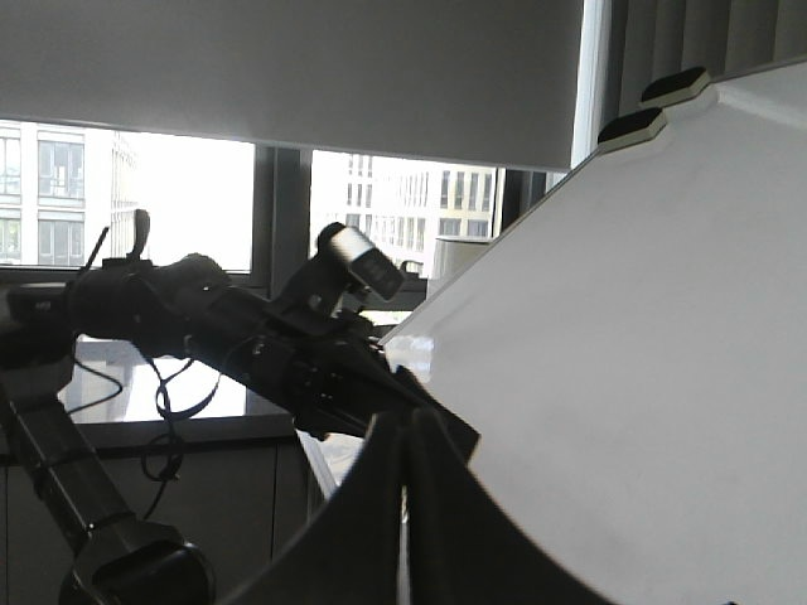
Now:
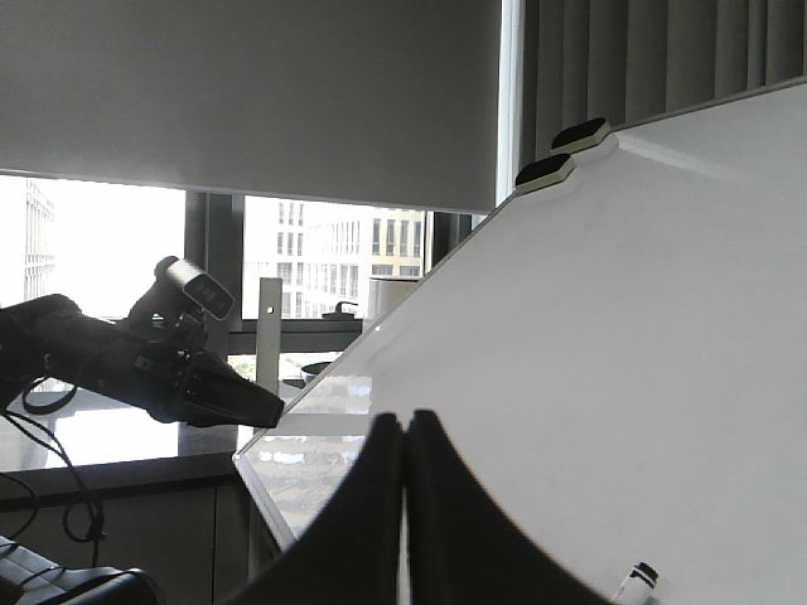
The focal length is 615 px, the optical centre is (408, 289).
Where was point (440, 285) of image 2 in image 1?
[510, 252]
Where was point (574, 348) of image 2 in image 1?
[658, 334]
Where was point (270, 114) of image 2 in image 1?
[339, 64]
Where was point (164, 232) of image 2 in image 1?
[235, 185]
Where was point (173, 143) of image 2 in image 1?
[242, 95]
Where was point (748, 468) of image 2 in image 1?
out of view
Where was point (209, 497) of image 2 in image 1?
[270, 455]
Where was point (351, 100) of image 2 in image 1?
[422, 48]
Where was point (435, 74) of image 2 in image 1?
[514, 18]
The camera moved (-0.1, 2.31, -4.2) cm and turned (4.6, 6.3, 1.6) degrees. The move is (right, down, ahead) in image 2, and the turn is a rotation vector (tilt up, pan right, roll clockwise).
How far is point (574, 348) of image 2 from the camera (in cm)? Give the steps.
Same point in image 1: (658, 334)
Lens distortion: small
Corrected for the turn = (658, 334) rotated by (-4.6, -6.3, -1.6) degrees = (586, 376)
Shift in y = 376 - 348 = 28 px
Pixels from centre = 376 - 289 = 87 px
Depth = (focal length * move down - pixels from centre * move ahead) / shift = (615 * 2.31 - 87 * (-4.2)) / 28 = (1420.65 - (-365.4)) / 28 = 1786.05 / 28 = 63.8 cm
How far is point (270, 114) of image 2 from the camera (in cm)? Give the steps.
Same point in image 1: (339, 64)
Lens distortion: small
Corrected for the turn = (339, 64) rotated by (-4.6, -6.3, -1.6) degrees = (266, 118)
Shift in x = 266 - 270 = -4 px, too small to triangulate
Estimated depth ~ 155.9 cm
